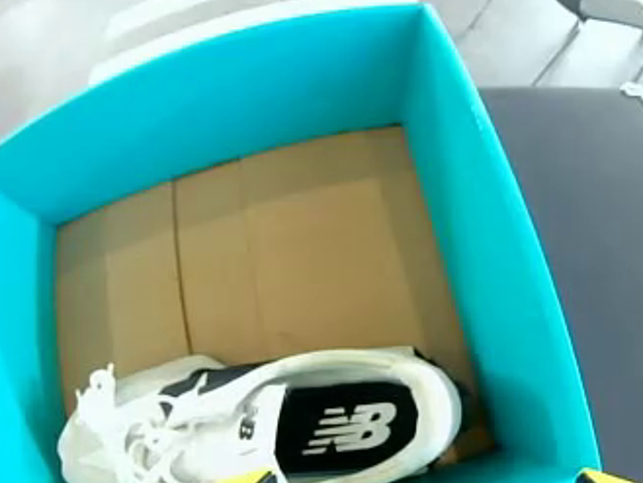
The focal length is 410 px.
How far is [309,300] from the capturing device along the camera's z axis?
0.310 metres

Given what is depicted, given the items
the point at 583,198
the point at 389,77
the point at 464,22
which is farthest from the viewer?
the point at 464,22

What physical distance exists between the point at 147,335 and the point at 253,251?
11.2cm

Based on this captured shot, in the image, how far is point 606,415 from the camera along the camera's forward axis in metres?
0.253

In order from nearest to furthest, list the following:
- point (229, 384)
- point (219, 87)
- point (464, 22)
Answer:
point (229, 384) → point (219, 87) → point (464, 22)

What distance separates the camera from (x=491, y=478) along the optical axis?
0.185 meters

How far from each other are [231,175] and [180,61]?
127 mm

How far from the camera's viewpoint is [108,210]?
36.0 centimetres

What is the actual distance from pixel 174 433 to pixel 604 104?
506mm

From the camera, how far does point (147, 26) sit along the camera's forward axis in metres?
1.720

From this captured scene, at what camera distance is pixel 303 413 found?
0.245 meters

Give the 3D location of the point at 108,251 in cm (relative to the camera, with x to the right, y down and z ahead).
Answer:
(-19.8, -0.1, 34.5)

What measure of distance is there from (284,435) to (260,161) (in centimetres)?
22.6

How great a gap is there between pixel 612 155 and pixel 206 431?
434mm

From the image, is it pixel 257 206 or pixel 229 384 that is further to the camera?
pixel 257 206

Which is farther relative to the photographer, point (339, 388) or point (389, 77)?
point (389, 77)

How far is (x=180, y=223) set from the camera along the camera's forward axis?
0.345m

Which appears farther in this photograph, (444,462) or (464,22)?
(464,22)

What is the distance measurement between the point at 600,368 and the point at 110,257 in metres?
0.440

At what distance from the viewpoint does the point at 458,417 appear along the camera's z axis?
0.565 feet

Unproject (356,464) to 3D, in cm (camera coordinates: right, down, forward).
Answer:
(1.6, 13.1, 21.9)

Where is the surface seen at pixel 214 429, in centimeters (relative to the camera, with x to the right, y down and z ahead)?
(-5.9, 9.0, 19.0)

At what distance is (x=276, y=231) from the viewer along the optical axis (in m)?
0.333
